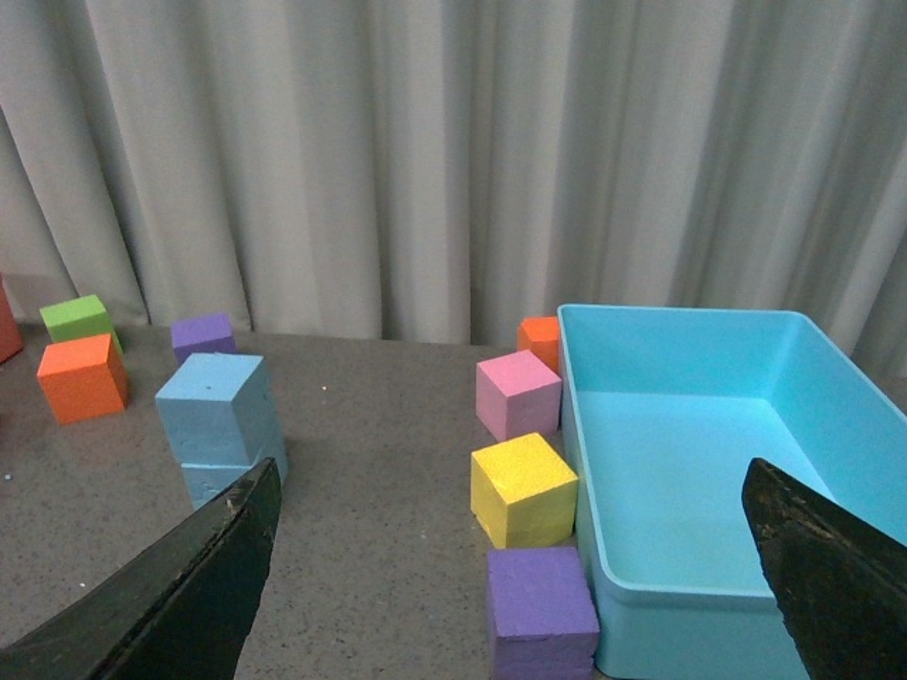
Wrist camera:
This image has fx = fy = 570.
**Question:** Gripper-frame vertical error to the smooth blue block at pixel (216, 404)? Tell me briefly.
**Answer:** The gripper should go 6.3 inches down.

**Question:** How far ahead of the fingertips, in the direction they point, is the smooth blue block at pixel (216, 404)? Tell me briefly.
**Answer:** 9.4 inches forward.

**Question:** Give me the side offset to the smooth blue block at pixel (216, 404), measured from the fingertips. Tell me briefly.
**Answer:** Approximately 6.8 inches left.

